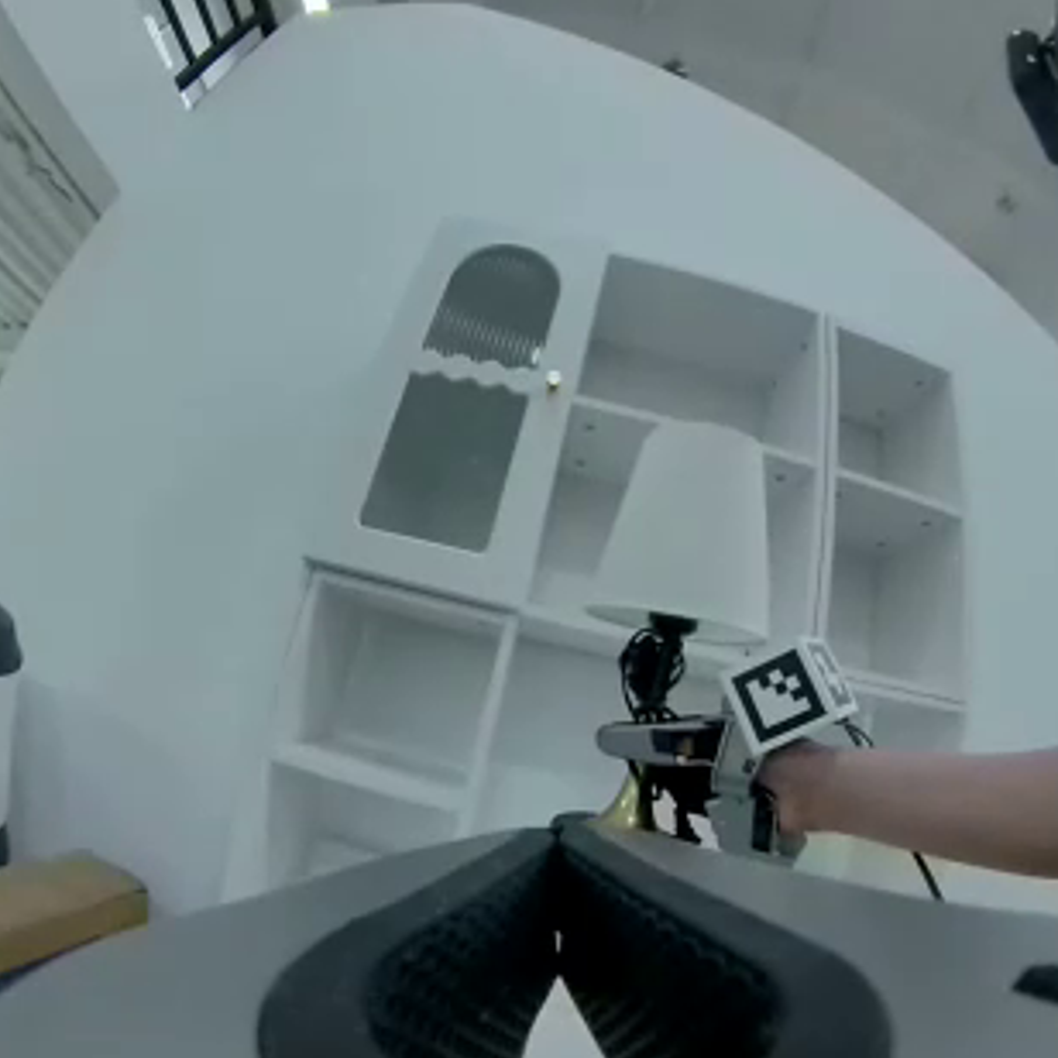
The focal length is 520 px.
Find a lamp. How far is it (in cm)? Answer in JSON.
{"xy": [695, 530], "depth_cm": 38.0}
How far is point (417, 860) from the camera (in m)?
0.09
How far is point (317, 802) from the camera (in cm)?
80.1
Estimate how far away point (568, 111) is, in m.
1.33
